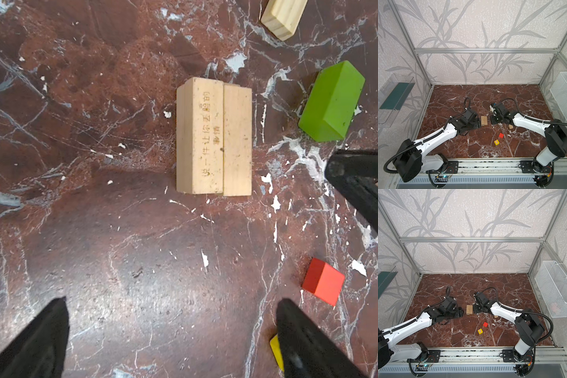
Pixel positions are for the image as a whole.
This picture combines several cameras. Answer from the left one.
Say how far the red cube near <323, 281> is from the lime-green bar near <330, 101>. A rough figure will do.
15 cm
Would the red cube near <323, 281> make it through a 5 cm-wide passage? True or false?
true
